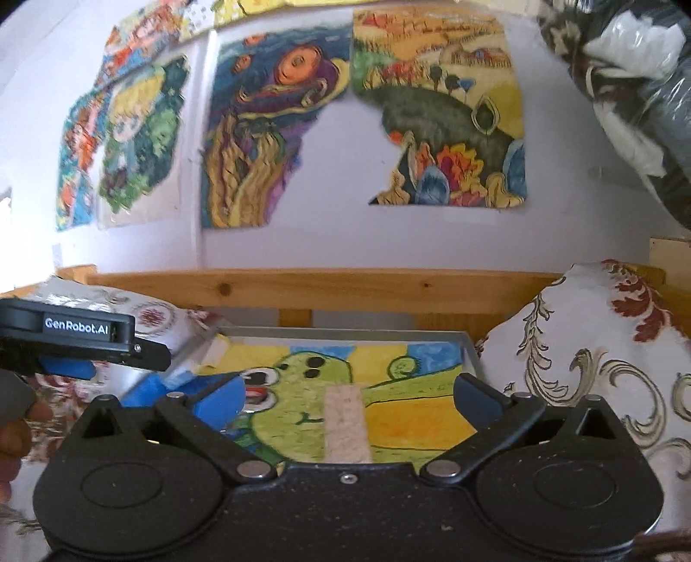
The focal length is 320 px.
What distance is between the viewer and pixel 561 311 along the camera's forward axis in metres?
0.268

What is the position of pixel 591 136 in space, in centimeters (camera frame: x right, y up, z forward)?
(40.0, 26.6, 37.0)

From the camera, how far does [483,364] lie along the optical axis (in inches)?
12.27

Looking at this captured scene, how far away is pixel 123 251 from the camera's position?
0.560 m

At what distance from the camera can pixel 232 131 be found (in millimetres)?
473

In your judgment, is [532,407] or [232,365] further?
[232,365]

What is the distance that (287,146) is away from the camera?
466 millimetres

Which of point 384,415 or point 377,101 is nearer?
point 384,415

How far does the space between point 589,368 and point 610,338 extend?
0.032 m

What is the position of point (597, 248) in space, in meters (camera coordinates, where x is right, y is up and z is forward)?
(0.405, 0.080, 0.408)

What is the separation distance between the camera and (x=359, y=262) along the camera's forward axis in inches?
19.09

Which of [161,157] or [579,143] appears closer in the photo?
[579,143]

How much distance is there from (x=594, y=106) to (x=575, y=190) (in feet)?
0.516

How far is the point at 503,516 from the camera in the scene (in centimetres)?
4.0

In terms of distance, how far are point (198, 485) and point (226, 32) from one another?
27.79 inches

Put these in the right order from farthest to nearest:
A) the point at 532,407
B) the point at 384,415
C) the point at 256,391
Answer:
the point at 256,391, the point at 384,415, the point at 532,407

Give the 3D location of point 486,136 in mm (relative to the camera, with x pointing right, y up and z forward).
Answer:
(206, 242, 411)

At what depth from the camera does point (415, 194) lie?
451 mm

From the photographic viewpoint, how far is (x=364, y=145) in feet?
1.470

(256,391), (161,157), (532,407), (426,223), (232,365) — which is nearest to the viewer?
(532,407)

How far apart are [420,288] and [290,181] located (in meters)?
0.260

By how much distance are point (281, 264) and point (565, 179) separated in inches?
18.92

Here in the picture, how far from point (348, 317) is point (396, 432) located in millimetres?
191
